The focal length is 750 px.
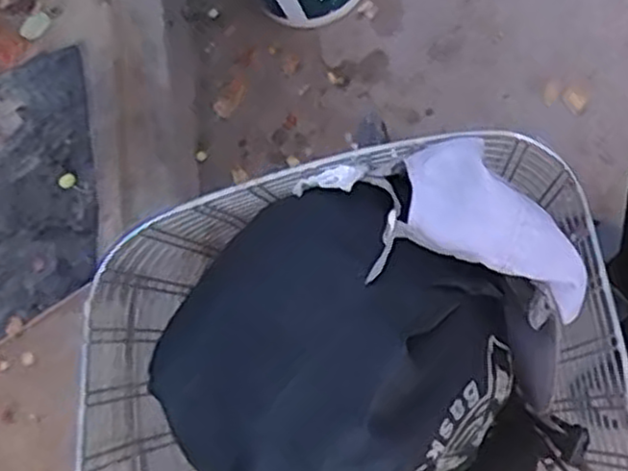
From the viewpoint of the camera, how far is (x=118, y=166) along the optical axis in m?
1.048

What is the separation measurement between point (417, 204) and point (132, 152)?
0.684 m

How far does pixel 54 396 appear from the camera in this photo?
99.6 centimetres

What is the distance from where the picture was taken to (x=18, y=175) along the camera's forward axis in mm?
1049

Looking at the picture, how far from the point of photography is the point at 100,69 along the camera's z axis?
1.089 m

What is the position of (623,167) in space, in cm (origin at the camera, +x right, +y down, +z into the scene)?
(59.0, -12.6, 133.5)

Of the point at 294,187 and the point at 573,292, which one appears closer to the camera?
the point at 573,292

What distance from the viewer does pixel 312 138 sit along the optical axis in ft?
4.857

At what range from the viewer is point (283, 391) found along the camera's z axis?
0.476 meters

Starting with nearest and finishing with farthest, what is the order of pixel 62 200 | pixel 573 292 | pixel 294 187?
pixel 573 292
pixel 294 187
pixel 62 200

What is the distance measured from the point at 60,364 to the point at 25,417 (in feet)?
0.216

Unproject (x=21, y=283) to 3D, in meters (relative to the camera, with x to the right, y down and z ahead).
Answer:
(-0.343, 0.049, 1.018)

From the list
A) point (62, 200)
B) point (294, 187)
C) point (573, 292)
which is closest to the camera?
point (573, 292)

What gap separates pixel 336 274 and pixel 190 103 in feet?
3.690

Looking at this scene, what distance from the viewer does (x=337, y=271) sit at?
50.7 cm

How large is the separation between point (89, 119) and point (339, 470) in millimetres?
727

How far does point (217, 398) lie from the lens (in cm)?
49.3

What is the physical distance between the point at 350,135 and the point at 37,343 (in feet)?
2.195

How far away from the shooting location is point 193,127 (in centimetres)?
145.0

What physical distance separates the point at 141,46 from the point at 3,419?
0.545 meters

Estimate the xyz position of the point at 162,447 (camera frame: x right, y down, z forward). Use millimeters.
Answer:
(-106, 153, 618)
